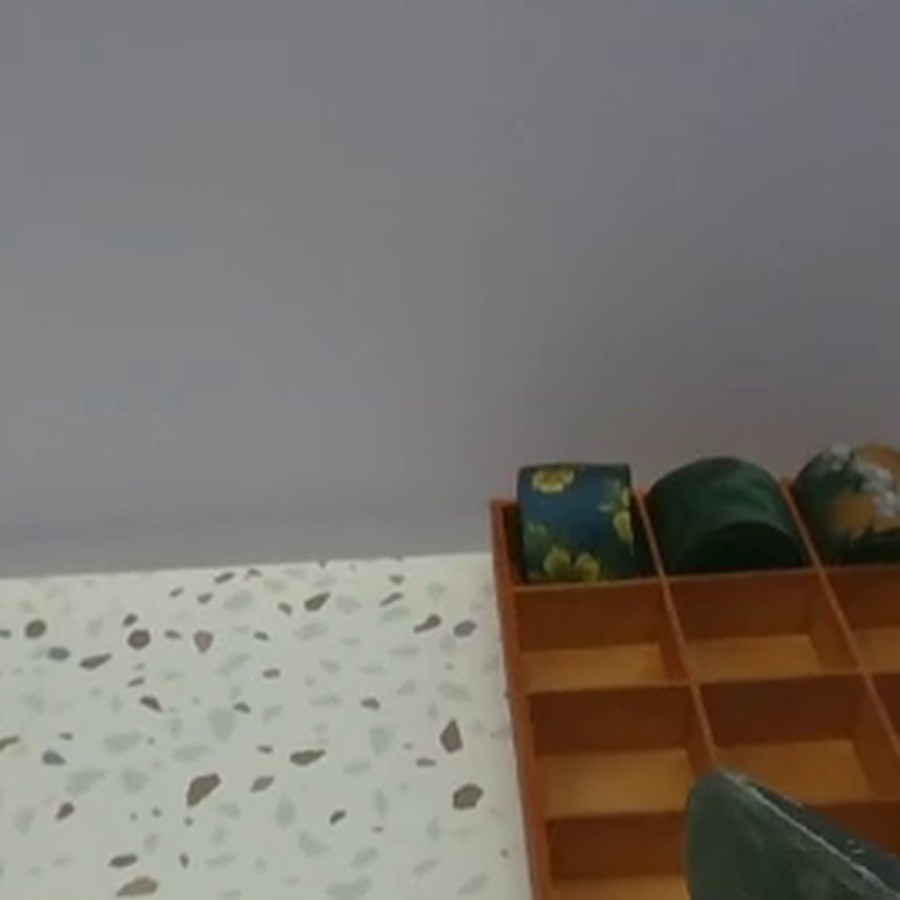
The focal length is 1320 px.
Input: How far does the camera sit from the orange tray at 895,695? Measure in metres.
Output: 0.651 m
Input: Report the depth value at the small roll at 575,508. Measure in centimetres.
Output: 71.4 cm
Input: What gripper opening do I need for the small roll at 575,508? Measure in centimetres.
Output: 5.9 cm
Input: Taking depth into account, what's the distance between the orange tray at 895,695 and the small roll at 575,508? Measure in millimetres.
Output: 189 mm
